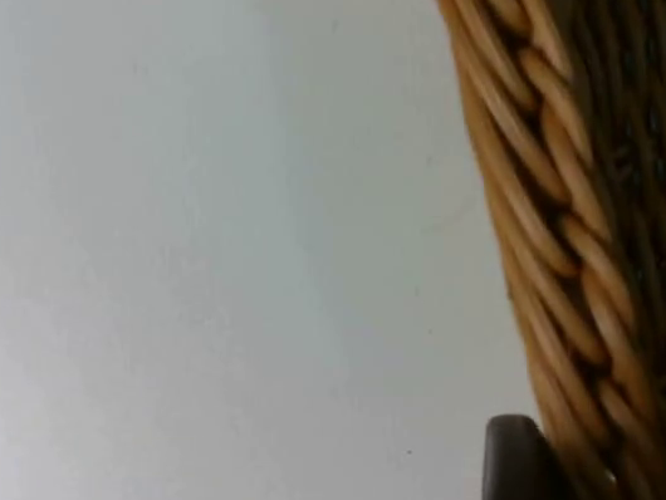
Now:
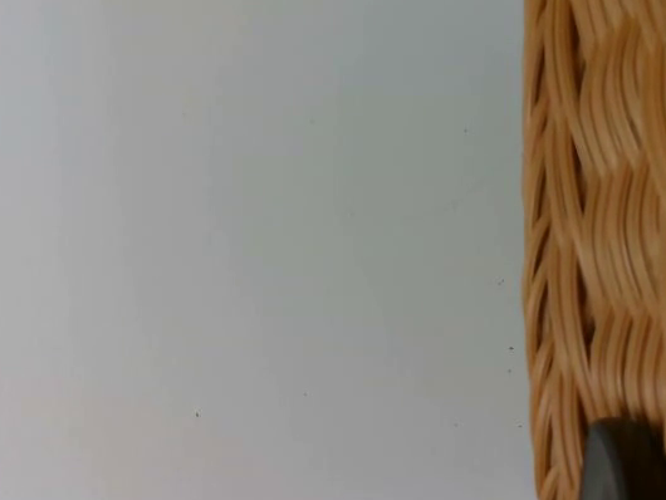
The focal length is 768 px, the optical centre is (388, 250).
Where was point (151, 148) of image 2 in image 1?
[87, 121]
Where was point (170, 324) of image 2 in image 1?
[180, 383]
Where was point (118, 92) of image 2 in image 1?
[17, 44]
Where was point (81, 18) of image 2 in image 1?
out of view
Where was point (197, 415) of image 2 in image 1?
out of view
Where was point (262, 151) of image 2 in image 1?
[254, 83]
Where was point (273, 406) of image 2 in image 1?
[360, 474]
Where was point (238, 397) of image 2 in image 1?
[304, 471]
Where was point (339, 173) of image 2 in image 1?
[386, 89]
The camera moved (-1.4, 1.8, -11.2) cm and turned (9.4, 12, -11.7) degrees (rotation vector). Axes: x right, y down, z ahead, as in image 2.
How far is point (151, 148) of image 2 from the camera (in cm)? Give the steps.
Match in image 1: (87, 121)
Lens distortion: small
Without the rotation = (87, 121) rotated by (-9.4, -12, 11.7) degrees = (-84, 160)
Disparity in x = -84 − 151 = -235 px
Pixels from centre = -84 − 388 = -472 px
Depth = (focal length × move right − pixels from centre × move ahead) ÷ disparity = (768 × (-1.4) − (-472) × (-11.2)) ÷ (-235) = (-1075.2 − 5286.4) ÷ (-235) = -6361.6 ÷ (-235) = 27.1 cm
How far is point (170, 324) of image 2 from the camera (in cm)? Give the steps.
Match in image 1: (180, 383)
Lens distortion: small
Without the rotation = (180, 383) rotated by (-9.4, -12, 11.7) degrees = (-59, 466)
Disparity in x = -59 − 170 = -229 px
Pixels from centre = -59 − 388 = -447 px
Depth = (focal length × move right − pixels from centre × move ahead) ÷ disparity = (768 × (-1.4) − (-447) × (-11.2)) ÷ (-229) = (-1075.2 − 5006.4) ÷ (-229) = -6081.6 ÷ (-229) = 26.6 cm
